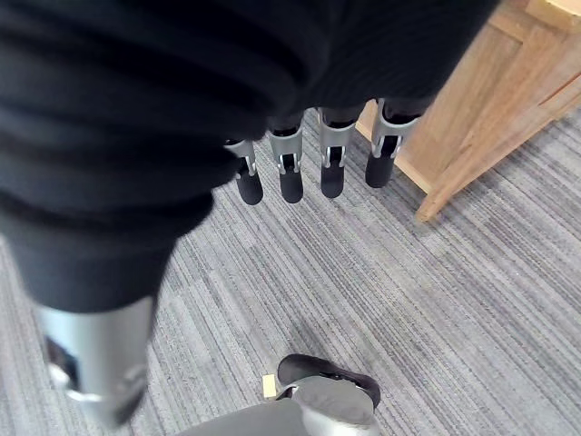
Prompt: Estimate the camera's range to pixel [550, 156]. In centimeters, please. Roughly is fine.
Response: 62 centimeters

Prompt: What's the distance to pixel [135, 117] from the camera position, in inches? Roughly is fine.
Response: 2 inches

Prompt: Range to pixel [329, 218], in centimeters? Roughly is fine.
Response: 65 centimeters

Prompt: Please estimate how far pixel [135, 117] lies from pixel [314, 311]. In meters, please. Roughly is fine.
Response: 0.59 meters

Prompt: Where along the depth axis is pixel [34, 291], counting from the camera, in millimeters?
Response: 62 millimeters

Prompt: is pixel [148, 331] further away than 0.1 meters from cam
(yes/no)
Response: no

